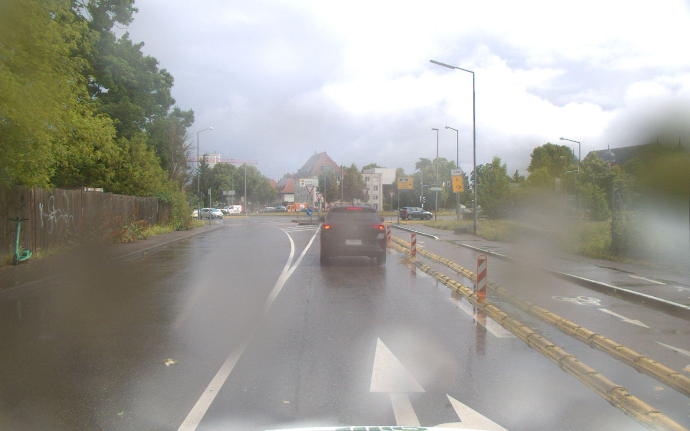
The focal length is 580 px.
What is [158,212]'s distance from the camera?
3518 cm

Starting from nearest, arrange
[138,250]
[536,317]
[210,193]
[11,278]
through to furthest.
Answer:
[536,317], [11,278], [138,250], [210,193]

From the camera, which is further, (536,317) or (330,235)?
(330,235)

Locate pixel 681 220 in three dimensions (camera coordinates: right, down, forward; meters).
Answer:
(8.05, 0.20, 14.11)

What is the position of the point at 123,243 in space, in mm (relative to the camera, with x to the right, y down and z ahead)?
(-9641, 1278, 24652)

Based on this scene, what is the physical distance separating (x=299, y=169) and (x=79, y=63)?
41347 mm

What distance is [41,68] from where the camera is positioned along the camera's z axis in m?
12.7

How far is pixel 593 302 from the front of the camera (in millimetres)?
9733

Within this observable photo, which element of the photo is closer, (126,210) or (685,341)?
(685,341)

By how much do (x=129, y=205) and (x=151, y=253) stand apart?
8040 mm

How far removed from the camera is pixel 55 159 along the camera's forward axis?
1181 centimetres

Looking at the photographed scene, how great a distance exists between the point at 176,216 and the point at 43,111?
29.3m

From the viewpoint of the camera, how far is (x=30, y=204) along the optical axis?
56.6ft

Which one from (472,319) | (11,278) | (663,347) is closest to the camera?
(663,347)

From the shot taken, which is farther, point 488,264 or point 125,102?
point 125,102

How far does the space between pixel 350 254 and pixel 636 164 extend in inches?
344

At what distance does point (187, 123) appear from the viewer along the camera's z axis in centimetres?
5308

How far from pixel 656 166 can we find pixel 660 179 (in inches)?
15.0

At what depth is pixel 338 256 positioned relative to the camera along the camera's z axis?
1477cm

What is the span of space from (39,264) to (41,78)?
5100 millimetres

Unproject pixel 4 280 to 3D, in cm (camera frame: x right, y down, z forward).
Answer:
(-721, 136, 1209)

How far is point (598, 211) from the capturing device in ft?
177

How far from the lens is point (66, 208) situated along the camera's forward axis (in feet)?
66.0
